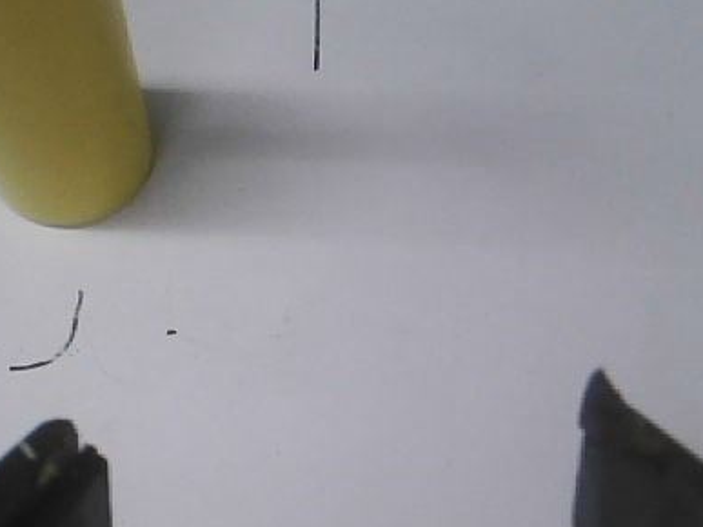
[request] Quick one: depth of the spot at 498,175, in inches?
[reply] 15 in
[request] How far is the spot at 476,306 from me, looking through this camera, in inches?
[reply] 14 in
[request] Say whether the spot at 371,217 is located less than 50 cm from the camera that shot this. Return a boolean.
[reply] true
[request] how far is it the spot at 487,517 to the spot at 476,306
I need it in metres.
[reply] 0.08 m
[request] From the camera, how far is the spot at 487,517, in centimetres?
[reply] 32 cm
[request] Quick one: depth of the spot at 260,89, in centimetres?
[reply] 38 cm
